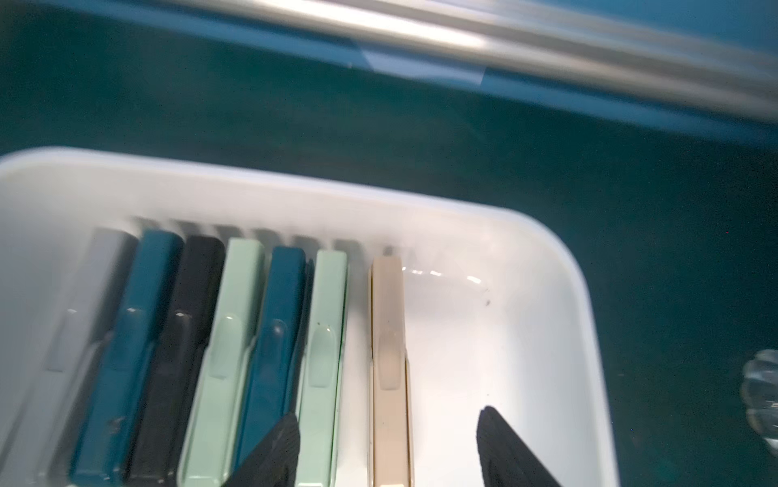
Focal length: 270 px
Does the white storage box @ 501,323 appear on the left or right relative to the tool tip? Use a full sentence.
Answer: To line up with the white storage box @ 501,323, the gripper must shift right.
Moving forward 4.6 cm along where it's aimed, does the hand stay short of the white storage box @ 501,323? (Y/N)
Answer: Y
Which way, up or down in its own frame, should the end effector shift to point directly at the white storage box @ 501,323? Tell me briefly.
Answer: You'd move down.
